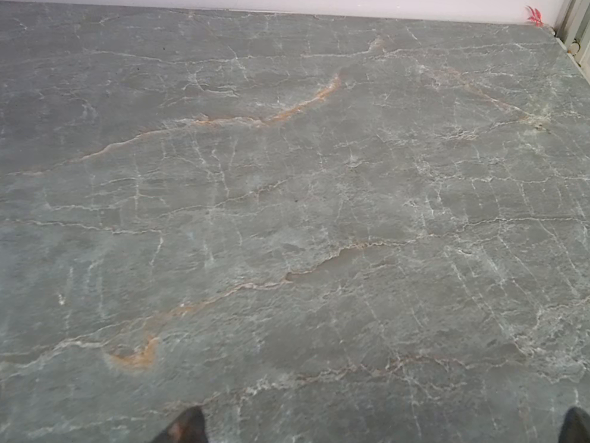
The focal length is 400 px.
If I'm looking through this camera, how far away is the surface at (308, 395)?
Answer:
17.1 centimetres
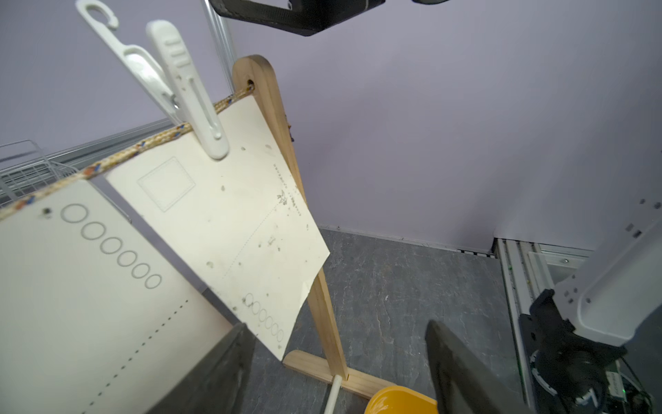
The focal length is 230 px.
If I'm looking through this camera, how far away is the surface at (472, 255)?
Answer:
58.4 centimetres
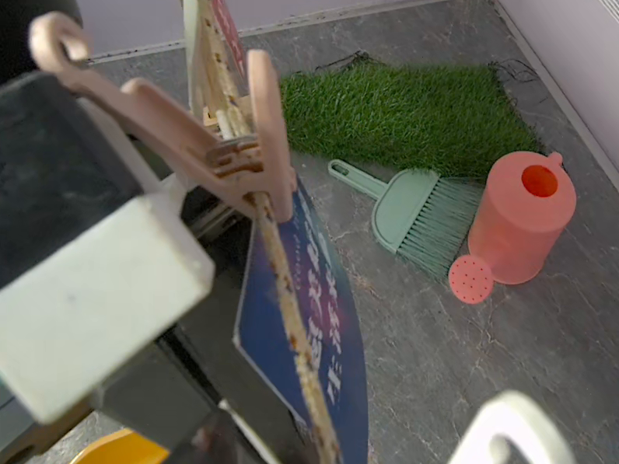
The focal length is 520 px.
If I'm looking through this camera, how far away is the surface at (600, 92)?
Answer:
63.4 centimetres
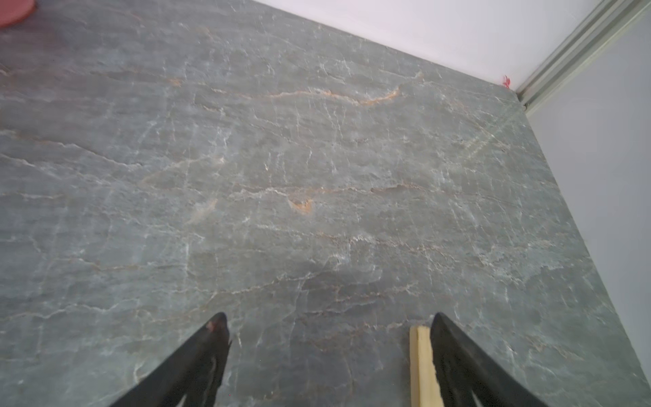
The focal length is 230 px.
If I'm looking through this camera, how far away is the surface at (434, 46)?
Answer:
36.3 centimetres
